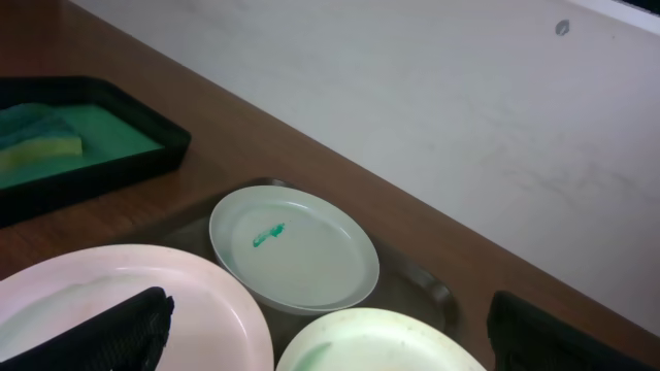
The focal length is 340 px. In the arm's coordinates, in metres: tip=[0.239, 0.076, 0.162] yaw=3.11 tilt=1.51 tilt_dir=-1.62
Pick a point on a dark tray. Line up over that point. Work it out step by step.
Dark tray: pixel (31, 199)
Spot straight below the gripper: below the picture
Gap right in the picture ≈ -0.204 m
Gap up in the picture ≈ 0.164 m
Picture right, in the arm's axes = (cos(yaw), sin(yaw)) = (cos(3.11), sin(3.11)) = (-1.000, 0.032)
Picture up, in the arm's axes = (-sin(yaw), cos(yaw)) = (-0.032, -1.000)
Move = gap right · picture right + gap up · picture up = -0.204 · (-1.000, 0.032) + 0.164 · (-0.032, -1.000) = (0.199, -0.171) m
New position = tip + move = (0.239, 0.076) + (0.199, -0.171) = (0.438, -0.095) m
Distance to move = √(0.199² + (-0.171)²) = 0.262 m
Lined up before the move (within 0.02 m)? 0.262 ≥ 0.02, so no
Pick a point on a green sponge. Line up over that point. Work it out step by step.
Green sponge: pixel (37, 137)
Spot straight below the gripper: below the picture
Gap right in the picture ≈ -0.260 m
Gap up in the picture ≈ 0.245 m
Picture right, in the arm's axes = (cos(yaw), sin(yaw)) = (cos(3.11), sin(3.11)) = (-1.000, 0.032)
Picture up, in the arm's axes = (-sin(yaw), cos(yaw)) = (-0.032, -1.000)
Move = gap right · picture right + gap up · picture up = -0.260 · (-1.000, 0.032) + 0.245 · (-0.032, -1.000) = (0.252, -0.253) m
New position = tip + move = (0.239, 0.076) + (0.252, -0.253) = (0.491, -0.177) m
Distance to move = √(0.252² + (-0.253)²) = 0.357 m
Lined up before the move (within 0.02 m)? 0.357 ≥ 0.02, so no
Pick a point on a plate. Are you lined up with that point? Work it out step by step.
Plate: pixel (294, 247)
Spot straight below the gripper: below the picture
Gap right in the picture ≈ 0.024 m
Gap up in the picture ≈ 0.235 m
Picture right, in the arm's axes = (cos(yaw), sin(yaw)) = (cos(3.11), sin(3.11)) = (-1.000, 0.032)
Picture up, in the arm's axes = (-sin(yaw), cos(yaw)) = (-0.032, -1.000)
Move = gap right · picture right + gap up · picture up = 0.024 · (-1.000, 0.032) + 0.235 · (-0.032, -1.000) = (-0.032, -0.234) m
New position = tip + move = (0.239, 0.076) + (-0.032, -0.234) = (0.207, -0.158) m
Distance to move = √((-0.032)² + (-0.234)²) = 0.236 m
Lined up (within 0.02 m)? 0.236 ≥ 0.02, so no
